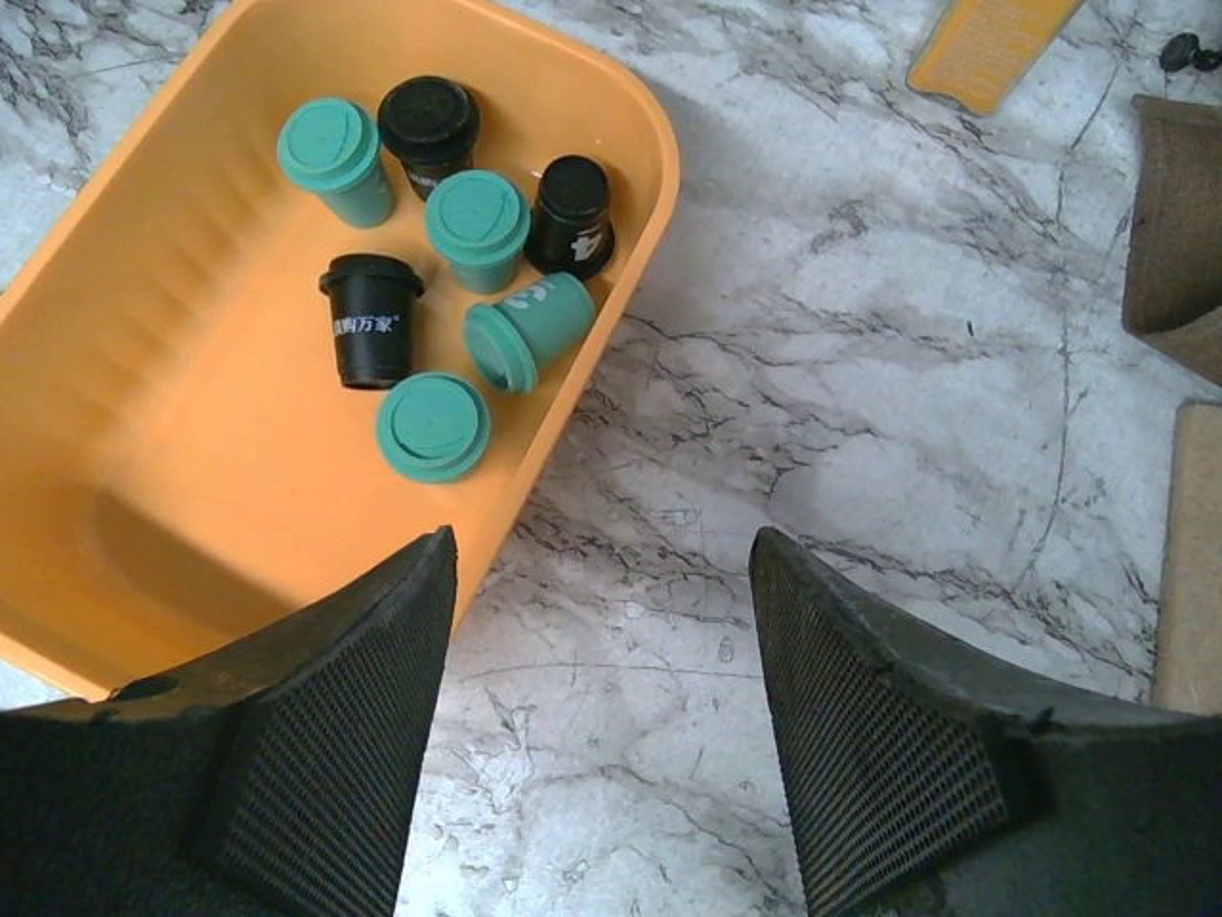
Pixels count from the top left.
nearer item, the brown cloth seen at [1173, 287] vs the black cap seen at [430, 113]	the black cap
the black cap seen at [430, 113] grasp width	35 millimetres
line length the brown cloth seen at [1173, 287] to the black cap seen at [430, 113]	305 millimetres
